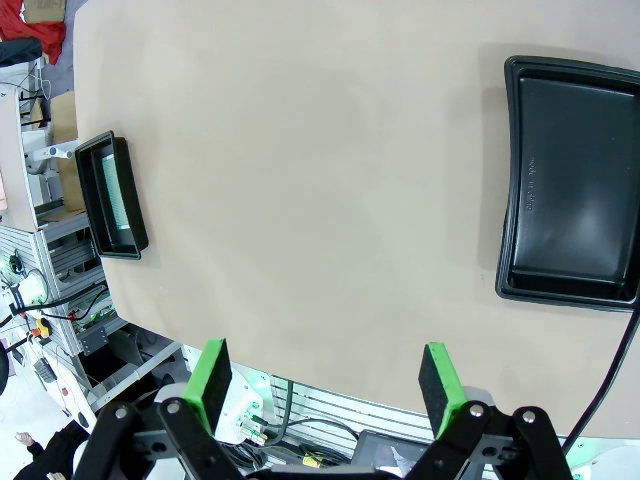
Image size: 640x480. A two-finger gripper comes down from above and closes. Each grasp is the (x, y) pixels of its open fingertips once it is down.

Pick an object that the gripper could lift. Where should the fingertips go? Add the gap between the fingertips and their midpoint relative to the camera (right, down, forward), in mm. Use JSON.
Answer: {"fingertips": [[122, 236], [127, 262]], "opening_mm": 45, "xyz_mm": [-316, 0, 517]}

